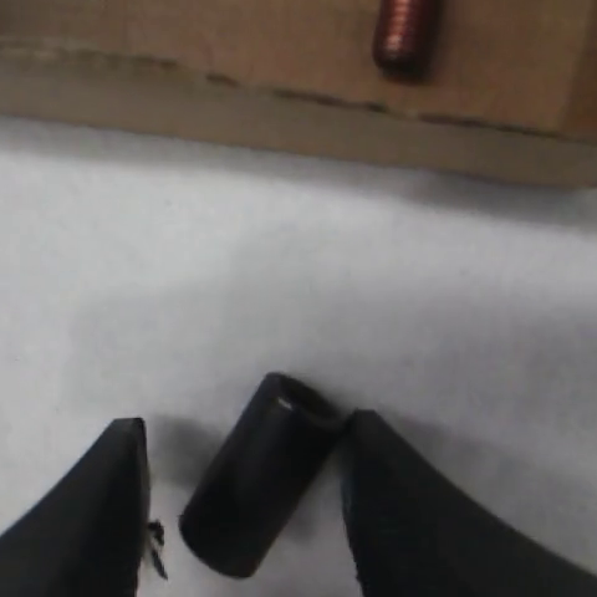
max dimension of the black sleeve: 0.04 meters.
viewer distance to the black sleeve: 0.11 meters.
